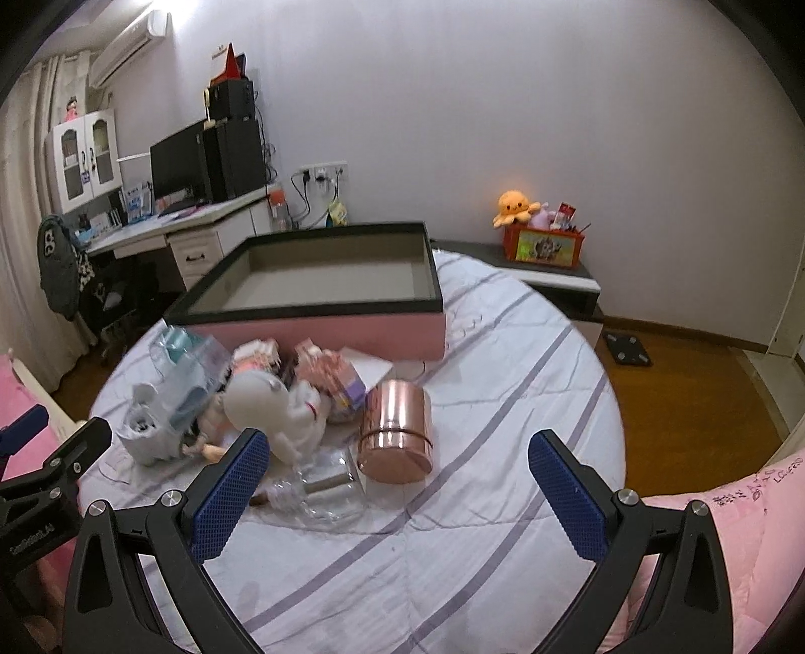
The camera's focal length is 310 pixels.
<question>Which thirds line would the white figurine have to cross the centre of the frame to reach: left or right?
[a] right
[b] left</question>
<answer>[a]</answer>
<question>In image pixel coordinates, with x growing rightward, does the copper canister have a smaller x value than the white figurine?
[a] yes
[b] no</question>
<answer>[b]</answer>
